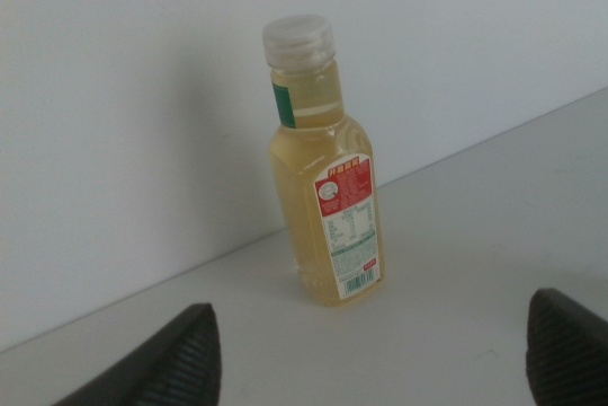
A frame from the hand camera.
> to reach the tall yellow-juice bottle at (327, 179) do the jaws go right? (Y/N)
N.
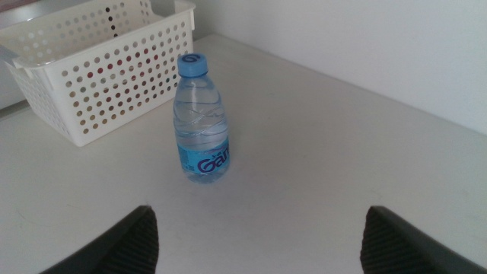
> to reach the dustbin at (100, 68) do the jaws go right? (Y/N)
N.
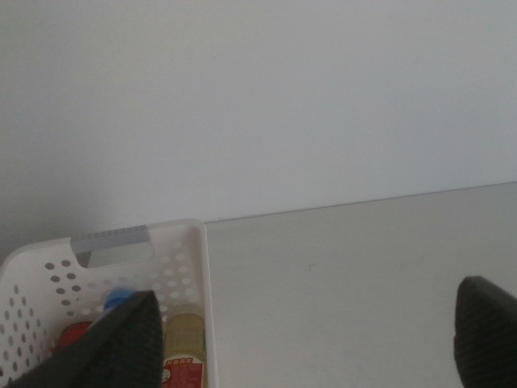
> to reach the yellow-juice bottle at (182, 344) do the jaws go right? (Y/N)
N.
